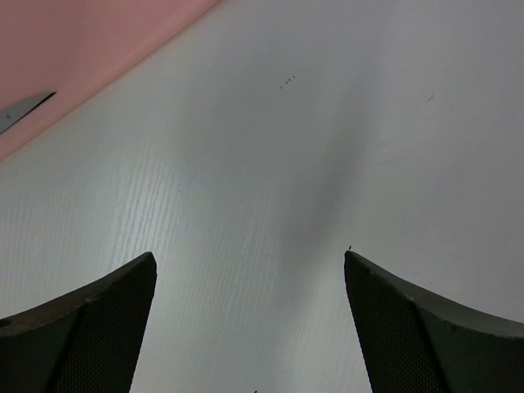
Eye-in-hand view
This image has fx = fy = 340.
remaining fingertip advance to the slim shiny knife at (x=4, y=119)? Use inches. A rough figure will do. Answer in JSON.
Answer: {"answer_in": 6}
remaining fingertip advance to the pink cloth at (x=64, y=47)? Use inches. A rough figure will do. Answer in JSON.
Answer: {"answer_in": 7}
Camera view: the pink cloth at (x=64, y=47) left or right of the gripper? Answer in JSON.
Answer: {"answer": "left"}
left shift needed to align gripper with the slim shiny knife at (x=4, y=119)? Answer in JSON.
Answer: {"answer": true}
